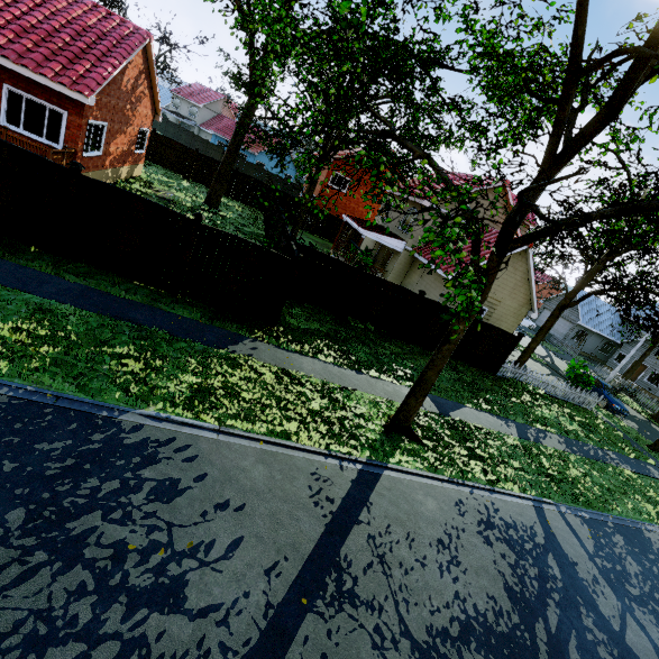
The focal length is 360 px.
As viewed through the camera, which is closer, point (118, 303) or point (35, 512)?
point (35, 512)

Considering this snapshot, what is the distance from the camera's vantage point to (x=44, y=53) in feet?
42.4

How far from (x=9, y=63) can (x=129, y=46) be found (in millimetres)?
4918

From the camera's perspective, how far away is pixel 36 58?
12.6 metres

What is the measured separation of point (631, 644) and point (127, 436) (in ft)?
33.9

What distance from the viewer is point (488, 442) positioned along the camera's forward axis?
464 inches

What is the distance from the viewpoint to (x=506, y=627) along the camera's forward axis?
6039 millimetres

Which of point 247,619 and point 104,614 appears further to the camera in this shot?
point 247,619

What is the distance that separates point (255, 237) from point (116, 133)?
8277 mm

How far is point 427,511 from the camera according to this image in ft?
25.3

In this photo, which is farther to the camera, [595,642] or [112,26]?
[112,26]

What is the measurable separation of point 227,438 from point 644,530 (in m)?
13.6

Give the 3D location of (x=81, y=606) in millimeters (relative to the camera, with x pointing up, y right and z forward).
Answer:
(-3066, -2743, 3894)

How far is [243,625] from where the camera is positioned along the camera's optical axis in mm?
4395

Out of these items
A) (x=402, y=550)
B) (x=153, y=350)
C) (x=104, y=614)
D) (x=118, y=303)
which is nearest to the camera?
(x=104, y=614)

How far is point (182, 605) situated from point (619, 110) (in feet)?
34.3

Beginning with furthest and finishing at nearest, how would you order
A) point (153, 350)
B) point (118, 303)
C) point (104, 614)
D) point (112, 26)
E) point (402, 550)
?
point (112, 26), point (118, 303), point (153, 350), point (402, 550), point (104, 614)

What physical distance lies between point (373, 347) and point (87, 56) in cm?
1561

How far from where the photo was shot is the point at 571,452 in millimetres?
14190

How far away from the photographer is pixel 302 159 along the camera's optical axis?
7.95 meters

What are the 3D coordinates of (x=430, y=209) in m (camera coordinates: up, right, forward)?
(2.03, 1.71, 6.14)

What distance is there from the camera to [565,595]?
731 cm

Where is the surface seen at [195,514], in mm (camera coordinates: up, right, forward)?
(-2818, -2032, 5393)
